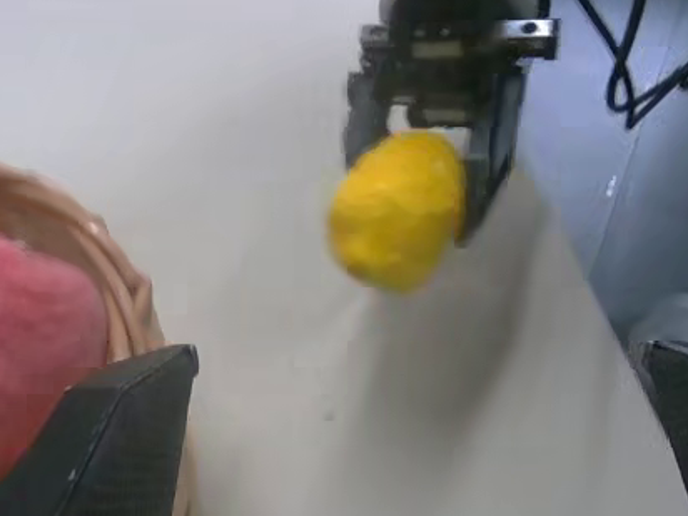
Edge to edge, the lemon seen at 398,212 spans 4.3 cm.
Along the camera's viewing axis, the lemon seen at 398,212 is 21.0 cm out.
